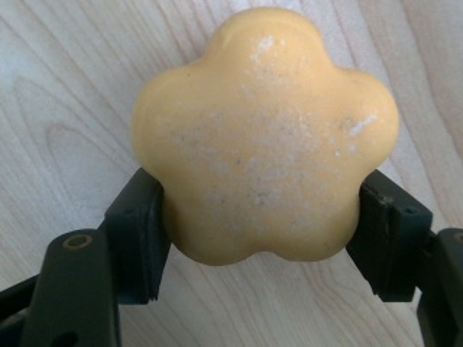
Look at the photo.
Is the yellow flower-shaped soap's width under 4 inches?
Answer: Yes
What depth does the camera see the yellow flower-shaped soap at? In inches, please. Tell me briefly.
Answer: The yellow flower-shaped soap appears at a camera distance of 2.6 inches.
